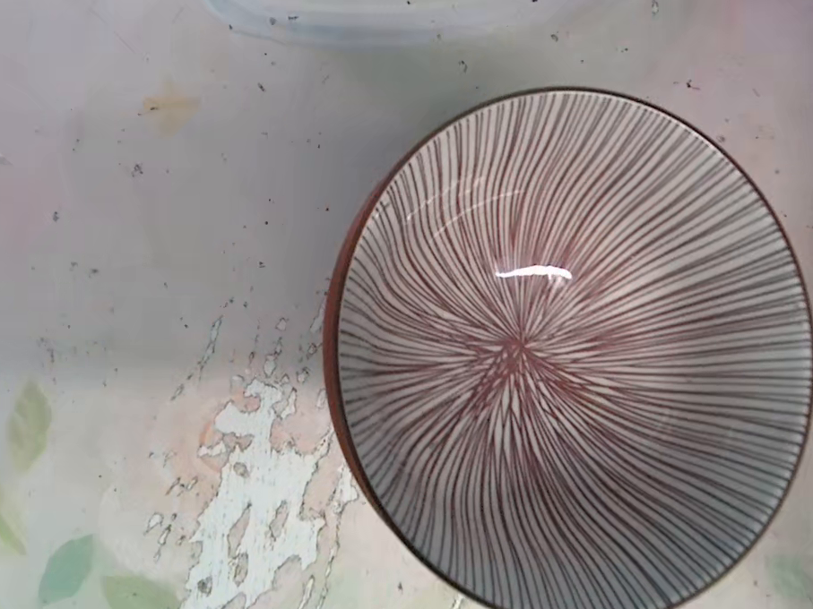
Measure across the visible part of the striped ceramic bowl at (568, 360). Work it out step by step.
Real span ~ 11.5 cm
Opposite edges: (396, 166), (751, 549)
Span in the image = sqrt((751 - 396)**2 + (549 - 166)**2) = 522 px
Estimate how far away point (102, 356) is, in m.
0.244
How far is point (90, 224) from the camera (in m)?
0.252
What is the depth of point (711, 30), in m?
0.270
